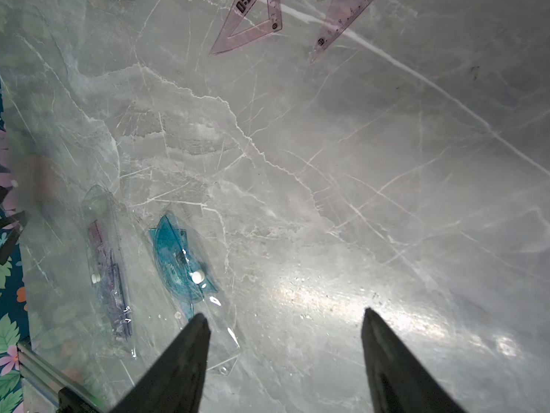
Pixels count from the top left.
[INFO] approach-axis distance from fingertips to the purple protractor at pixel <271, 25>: 7 in
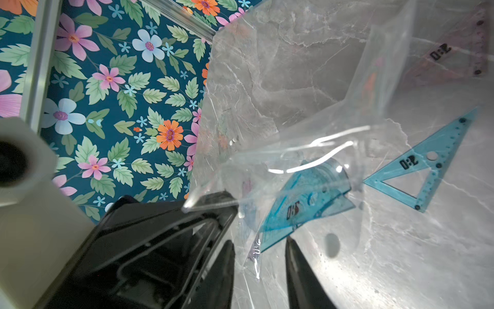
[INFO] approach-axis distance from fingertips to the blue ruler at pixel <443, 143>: 4 in
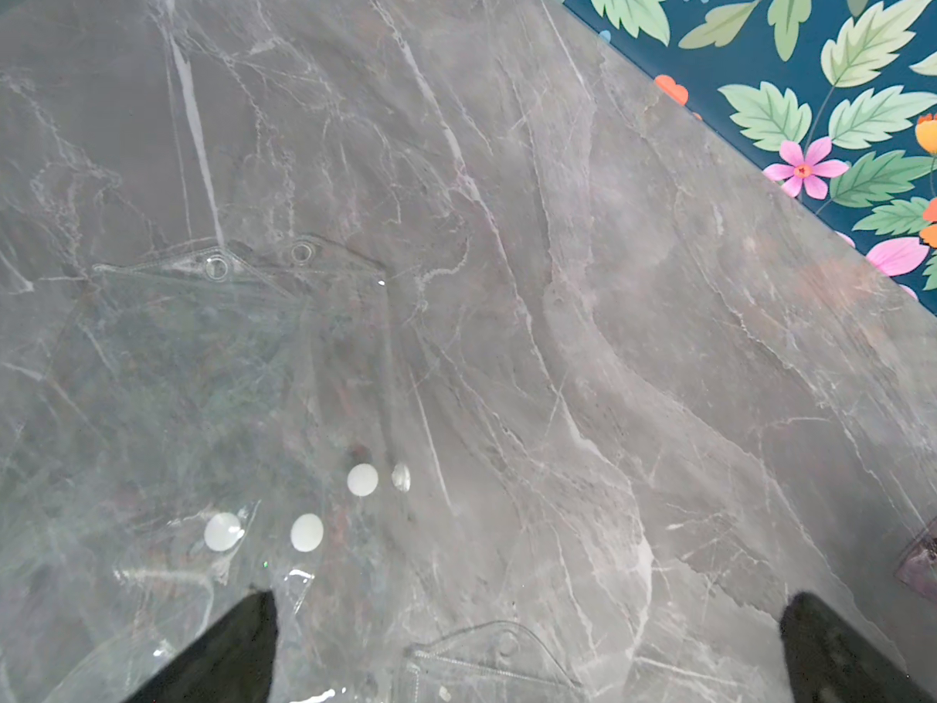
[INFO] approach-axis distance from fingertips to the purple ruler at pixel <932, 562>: 8 in
